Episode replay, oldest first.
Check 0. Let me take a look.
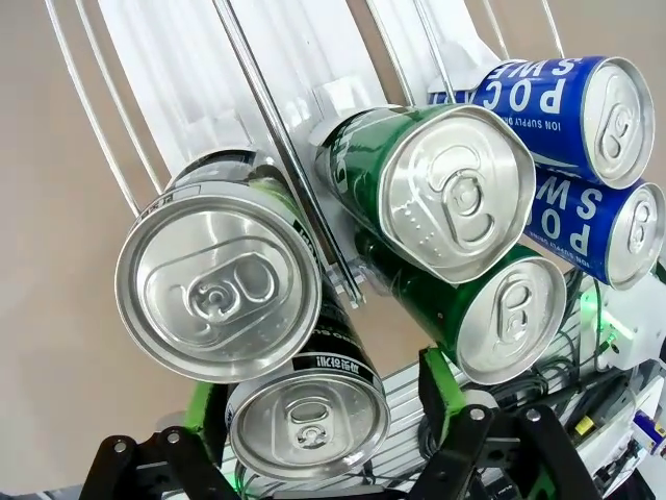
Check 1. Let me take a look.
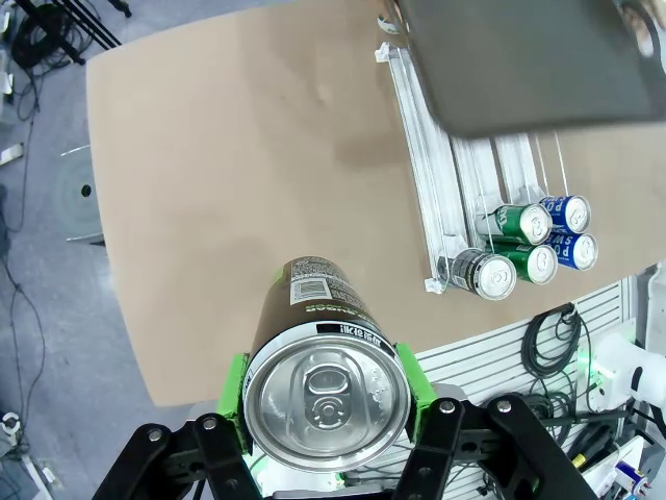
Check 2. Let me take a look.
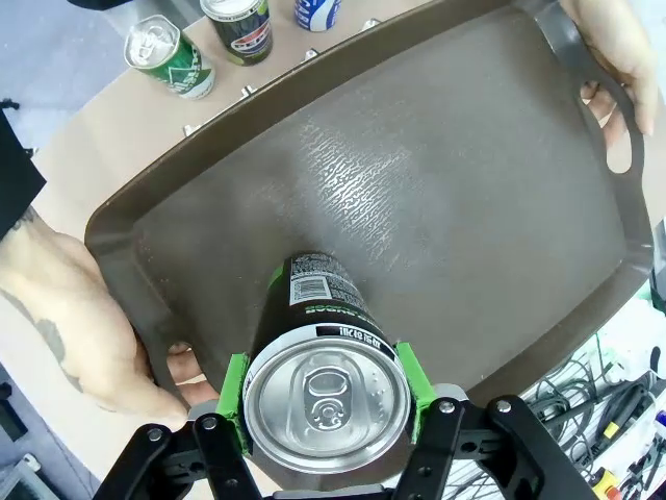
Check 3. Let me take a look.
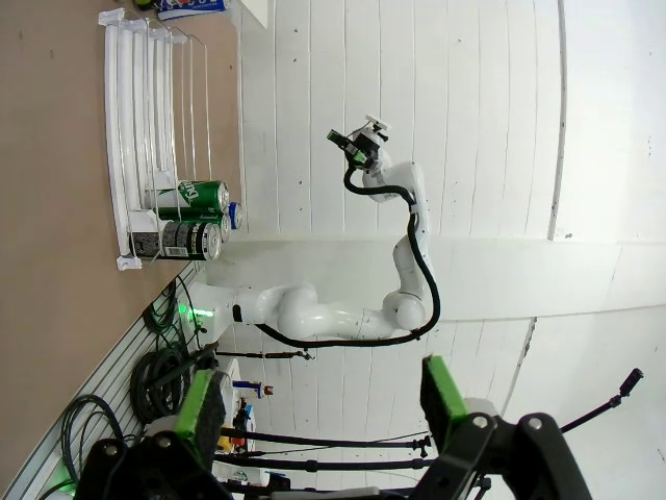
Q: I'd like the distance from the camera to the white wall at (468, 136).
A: It's roughly 204.3 centimeters from the lens.
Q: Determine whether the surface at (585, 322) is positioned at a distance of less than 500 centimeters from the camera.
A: Yes.
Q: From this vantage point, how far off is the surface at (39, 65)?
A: Maybe 28.5 centimeters.
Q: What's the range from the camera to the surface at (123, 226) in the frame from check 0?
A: Around 21.7 centimeters.
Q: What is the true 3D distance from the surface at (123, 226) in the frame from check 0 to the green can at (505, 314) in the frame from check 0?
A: Best guess: 22.0 centimeters.
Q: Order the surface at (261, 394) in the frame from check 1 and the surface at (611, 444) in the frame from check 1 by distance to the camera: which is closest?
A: The surface at (261, 394) in the frame from check 1 is the nearer one.
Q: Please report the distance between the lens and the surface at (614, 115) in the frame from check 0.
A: About 10.3 centimeters from the camera.
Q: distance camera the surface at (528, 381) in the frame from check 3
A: Estimated at 262.9 centimeters.
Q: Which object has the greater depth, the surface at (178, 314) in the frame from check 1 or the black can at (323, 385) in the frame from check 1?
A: Farther: the surface at (178, 314) in the frame from check 1
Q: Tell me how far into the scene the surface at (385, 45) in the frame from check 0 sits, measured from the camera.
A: It's 20.6 centimeters away.
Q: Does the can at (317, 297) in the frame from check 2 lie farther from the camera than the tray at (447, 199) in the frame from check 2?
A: No.
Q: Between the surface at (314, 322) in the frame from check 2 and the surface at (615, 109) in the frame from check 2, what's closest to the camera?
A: I'd say the surface at (314, 322) in the frame from check 2.
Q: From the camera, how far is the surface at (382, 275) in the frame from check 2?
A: The camera is 26.9 centimeters from the surface at (382, 275) in the frame from check 2.
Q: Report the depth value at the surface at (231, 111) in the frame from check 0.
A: Estimated at 19.9 centimeters.
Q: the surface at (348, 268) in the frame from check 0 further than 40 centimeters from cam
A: No.
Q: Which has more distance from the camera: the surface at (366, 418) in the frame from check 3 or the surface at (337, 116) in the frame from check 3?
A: The surface at (366, 418) in the frame from check 3, it's more distant.
